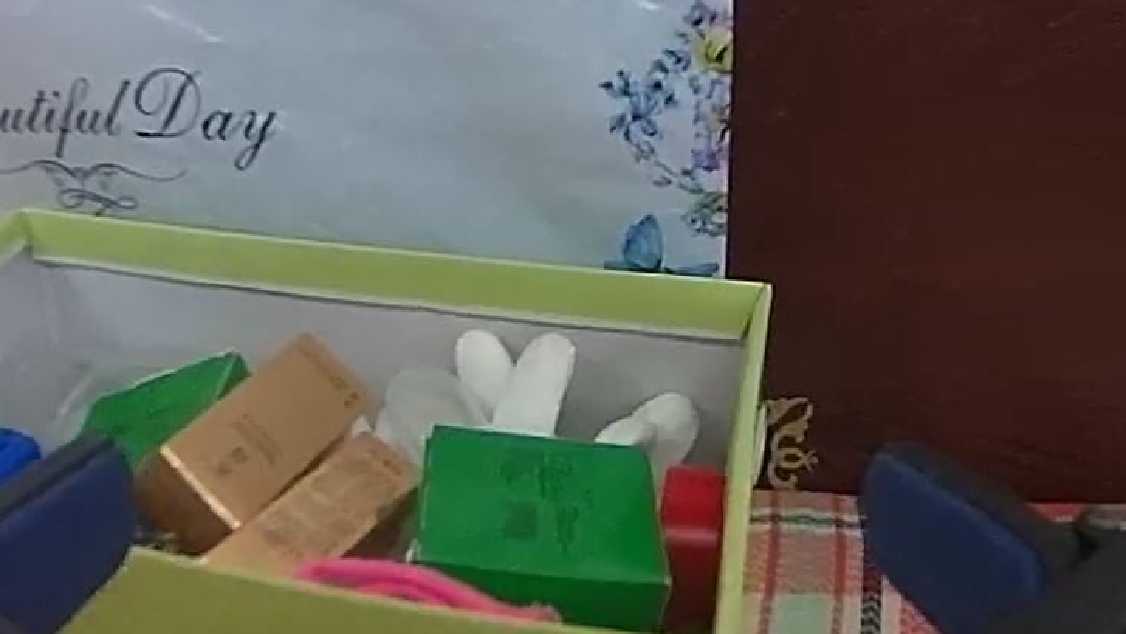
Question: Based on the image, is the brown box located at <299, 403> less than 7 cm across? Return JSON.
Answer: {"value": true}

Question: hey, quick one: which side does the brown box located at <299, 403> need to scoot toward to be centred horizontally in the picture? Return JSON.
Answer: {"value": "right"}

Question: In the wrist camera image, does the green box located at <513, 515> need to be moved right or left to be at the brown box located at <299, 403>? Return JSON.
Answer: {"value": "left"}

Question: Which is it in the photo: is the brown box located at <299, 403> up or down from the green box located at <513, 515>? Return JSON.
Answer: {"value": "up"}

